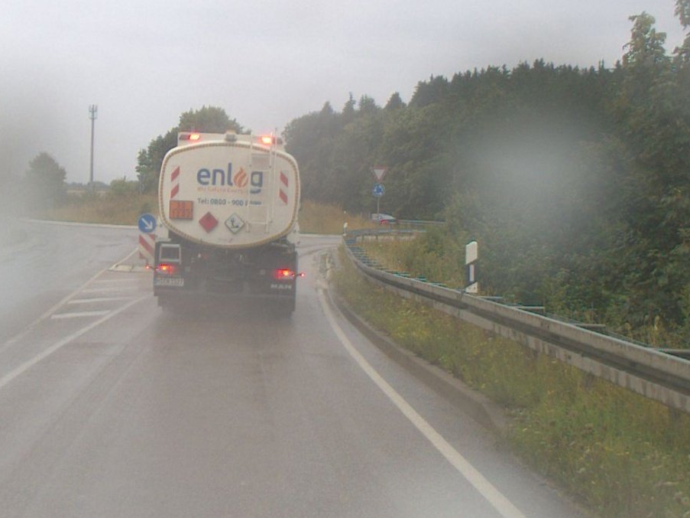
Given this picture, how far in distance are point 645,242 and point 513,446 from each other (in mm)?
11424

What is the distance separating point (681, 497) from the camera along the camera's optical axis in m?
7.02

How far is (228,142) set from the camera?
2045 cm

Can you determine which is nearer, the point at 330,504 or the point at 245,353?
the point at 330,504

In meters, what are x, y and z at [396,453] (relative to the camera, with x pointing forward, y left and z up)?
(8.90, -0.36, -1.31)

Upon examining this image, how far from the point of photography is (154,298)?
2020cm

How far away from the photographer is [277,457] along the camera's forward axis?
20271 mm

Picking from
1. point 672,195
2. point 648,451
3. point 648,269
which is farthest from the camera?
point 648,269

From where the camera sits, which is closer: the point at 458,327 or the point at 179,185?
the point at 458,327

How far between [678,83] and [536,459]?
11090 millimetres

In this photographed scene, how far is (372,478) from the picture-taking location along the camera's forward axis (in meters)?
7.91

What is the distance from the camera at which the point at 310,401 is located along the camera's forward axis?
20.4 metres

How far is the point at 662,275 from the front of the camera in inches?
688

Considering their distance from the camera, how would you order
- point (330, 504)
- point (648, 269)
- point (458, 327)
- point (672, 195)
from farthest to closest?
1. point (648, 269)
2. point (672, 195)
3. point (458, 327)
4. point (330, 504)

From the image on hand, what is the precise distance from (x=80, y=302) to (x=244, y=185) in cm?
329

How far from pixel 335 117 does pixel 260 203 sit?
184 centimetres

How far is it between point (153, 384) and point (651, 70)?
9066 mm

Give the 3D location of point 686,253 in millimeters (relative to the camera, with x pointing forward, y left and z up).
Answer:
(18924, -5005, 86)

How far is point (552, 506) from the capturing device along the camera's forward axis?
24.6 ft

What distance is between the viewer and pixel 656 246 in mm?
19354

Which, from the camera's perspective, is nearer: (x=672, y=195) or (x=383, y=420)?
(x=383, y=420)

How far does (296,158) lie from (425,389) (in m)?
8.38

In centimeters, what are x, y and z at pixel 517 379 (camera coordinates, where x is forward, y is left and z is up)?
(1117, -151, -101)
